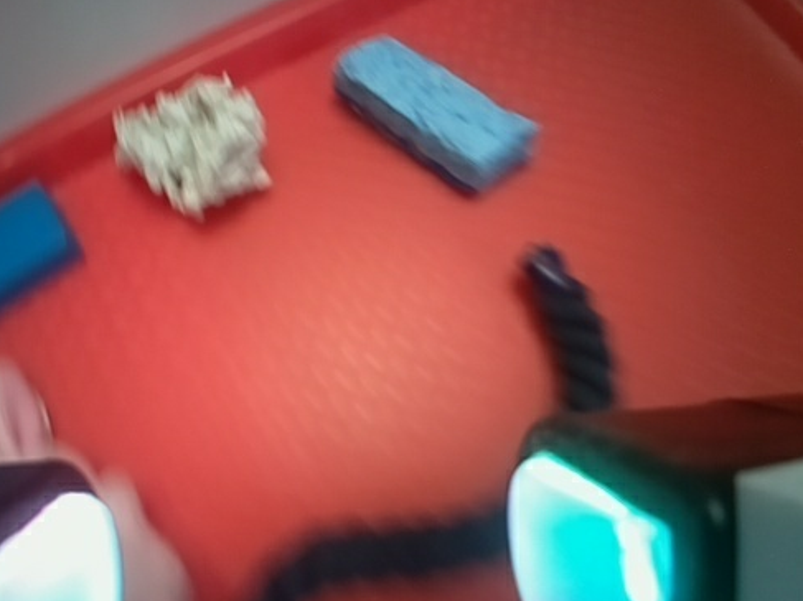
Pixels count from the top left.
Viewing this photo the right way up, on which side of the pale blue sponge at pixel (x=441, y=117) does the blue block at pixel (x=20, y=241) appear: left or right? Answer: left
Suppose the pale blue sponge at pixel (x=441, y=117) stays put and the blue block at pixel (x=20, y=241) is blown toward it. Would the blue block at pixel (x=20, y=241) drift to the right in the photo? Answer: yes
